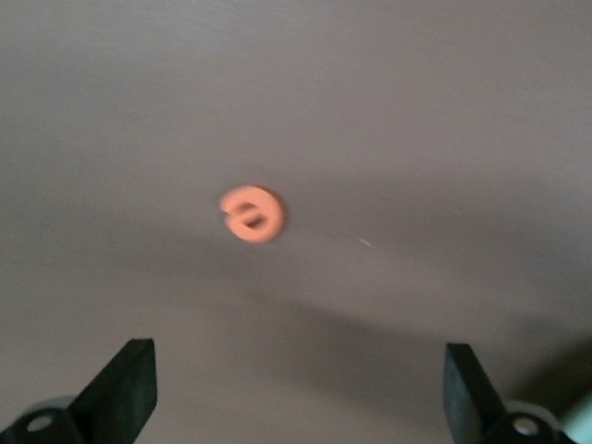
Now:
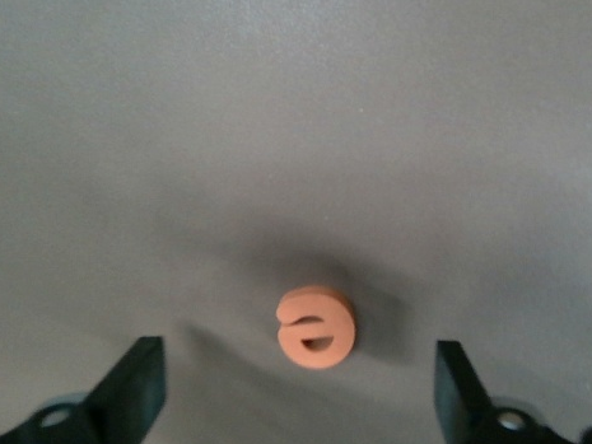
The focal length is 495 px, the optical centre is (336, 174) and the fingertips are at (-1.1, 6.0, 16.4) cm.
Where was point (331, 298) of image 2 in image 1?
[263, 191]
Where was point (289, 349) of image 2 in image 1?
[235, 229]
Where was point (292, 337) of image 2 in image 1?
[237, 224]
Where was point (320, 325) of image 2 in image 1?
[256, 210]
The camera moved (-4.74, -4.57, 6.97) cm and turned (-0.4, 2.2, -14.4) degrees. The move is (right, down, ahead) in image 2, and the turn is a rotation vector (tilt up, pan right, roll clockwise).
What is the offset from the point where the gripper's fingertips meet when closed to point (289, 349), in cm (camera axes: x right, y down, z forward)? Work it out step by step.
Match in image 1: (235, 229)
Lens distortion: small
Without the rotation = (235, 229) rotated by (0.4, -2.2, 14.4) degrees = (205, 197)
Shift in y = 197 − 349 = -152 px
Pixels from centre = 197 − 174 = 23 px
Depth = (focal length × move down − pixels from centre × move ahead) / shift = (495 × (-4.57) − 23 × 6.97) / (-152) = (-2262.15 − 160.31) / (-152) = -2422.46 / (-152) = 15.9 cm
Right of the camera = (x − centre x) × depth / focal length = (289 − 336) × 15.9 / 495 = -1.5 cm
Down from the camera = (y − centre y) × depth / focal length = (349 − 174) × 15.9 / 495 = 5.6 cm
Offset = (right, down, depth) − fingertips = (-1.5, 5.6, 15.9) − (-1.1, 6.0, 16.4) = (-0.4, -0.4, -0.5) cm
Between the fingers? yes
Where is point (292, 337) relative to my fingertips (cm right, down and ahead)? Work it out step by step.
Match in image 1: (237, 224)
Lens distortion: small
Without the rotation = (237, 224) rotated by (0.4, -2.2, 14.4) degrees = (208, 192)
Shift in y = 192 − 337 = -145 px
Pixels from centre = 192 − 174 = 18 px
Depth = (focal length × move down − pixels from centre × move ahead) / shift = (495 × (-4.57) − 18 × 6.97) / (-145) = (-2262.15 − 125.46) / (-145) = -2387.61 / (-145) = 16.5 cm
Right of the camera = (x − centre x) × depth / focal length = (292 − 336) × 16.5 / 495 = -1.5 cm
Down from the camera = (y − centre y) × depth / focal length = (337 − 174) × 16.5 / 495 = 5.4 cm
Offset = (right, down, depth) − fingertips = (-1.5, 5.4, 16.5) − (-1.1, 6.0, 16.4) = (-0.4, -0.6, 0.1) cm
Between the fingers? yes
